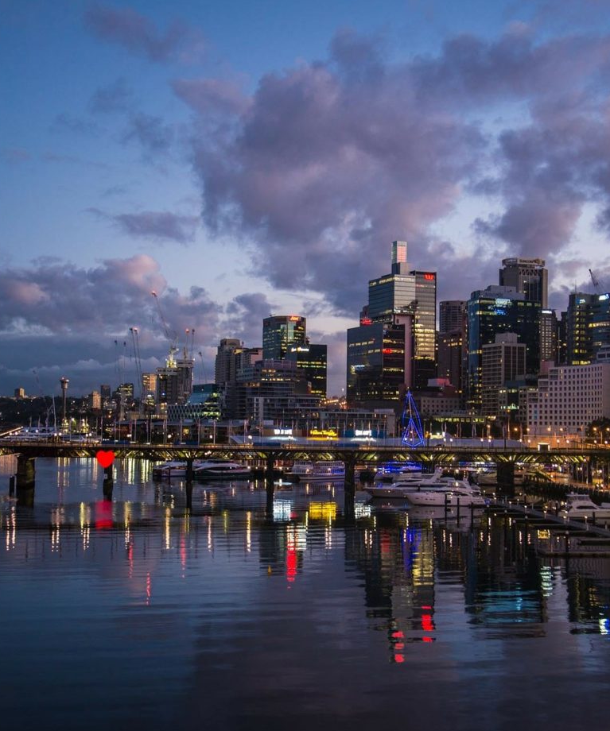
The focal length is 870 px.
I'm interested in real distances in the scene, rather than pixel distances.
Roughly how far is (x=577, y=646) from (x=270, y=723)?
17735 mm

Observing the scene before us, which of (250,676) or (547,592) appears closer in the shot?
(250,676)

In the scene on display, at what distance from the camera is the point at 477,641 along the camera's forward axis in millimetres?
41728

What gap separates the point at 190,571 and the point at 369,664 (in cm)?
2629

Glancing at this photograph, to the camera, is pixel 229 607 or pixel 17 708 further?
pixel 229 607

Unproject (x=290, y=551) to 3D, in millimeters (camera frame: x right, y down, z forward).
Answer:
(-1214, 15782, 73639)

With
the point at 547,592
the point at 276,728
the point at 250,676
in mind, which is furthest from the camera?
the point at 547,592

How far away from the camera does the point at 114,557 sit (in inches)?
2669

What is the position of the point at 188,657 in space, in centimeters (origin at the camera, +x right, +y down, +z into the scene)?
(-517, 1304, 3868)

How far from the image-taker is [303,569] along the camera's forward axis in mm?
63921

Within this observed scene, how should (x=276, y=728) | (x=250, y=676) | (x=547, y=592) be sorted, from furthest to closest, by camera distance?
(x=547, y=592) > (x=250, y=676) > (x=276, y=728)

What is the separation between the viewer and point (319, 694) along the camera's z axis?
33.9 m

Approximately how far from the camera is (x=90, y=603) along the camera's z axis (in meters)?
49.8

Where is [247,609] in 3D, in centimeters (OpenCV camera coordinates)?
(-323, 1379, 4902)

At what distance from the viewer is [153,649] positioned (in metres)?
40.1

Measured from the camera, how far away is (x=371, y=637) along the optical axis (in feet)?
140

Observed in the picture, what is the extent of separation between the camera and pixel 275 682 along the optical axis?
3549 centimetres

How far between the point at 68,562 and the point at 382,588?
24180 mm

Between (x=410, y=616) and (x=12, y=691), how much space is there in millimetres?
21753

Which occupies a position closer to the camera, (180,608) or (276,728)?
(276,728)

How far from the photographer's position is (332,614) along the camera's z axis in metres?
47.9

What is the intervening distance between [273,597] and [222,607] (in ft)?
14.6

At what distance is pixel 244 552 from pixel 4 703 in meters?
39.6
